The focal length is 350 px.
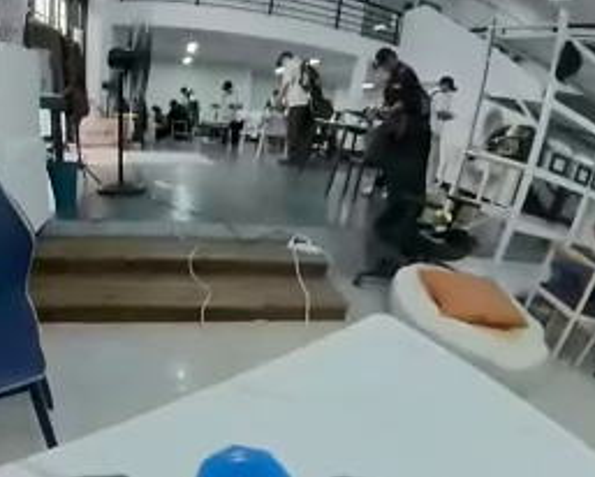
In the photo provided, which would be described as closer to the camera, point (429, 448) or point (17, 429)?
point (429, 448)

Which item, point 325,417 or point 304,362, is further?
point 304,362

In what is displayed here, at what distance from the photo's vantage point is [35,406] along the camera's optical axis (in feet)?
2.013

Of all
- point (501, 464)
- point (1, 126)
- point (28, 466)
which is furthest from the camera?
point (1, 126)

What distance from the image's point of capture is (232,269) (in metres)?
1.941

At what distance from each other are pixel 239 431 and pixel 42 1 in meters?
4.949

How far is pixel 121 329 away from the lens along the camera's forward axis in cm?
146.6

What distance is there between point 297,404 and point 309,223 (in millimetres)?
2500

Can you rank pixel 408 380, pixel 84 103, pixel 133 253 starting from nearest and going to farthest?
pixel 408 380, pixel 133 253, pixel 84 103

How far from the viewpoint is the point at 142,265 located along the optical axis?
1762 mm

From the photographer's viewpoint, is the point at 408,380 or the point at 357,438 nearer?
the point at 357,438

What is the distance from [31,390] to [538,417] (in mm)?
935

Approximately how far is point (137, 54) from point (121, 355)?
2186mm

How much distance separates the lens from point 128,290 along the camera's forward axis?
63.47 inches

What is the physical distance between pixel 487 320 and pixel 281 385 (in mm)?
1656

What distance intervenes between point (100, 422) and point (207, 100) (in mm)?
5138

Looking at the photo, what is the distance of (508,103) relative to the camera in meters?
2.348

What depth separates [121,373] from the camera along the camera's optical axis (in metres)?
1.210

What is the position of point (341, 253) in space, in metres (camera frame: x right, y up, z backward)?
(0.302, -0.099, -2.426)

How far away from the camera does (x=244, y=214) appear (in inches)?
105.13

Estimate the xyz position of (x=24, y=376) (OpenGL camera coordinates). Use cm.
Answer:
(-60.5, -29.2, -58.6)

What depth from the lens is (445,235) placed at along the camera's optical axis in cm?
225.5

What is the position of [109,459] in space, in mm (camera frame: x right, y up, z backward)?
(-130, -155, -191)
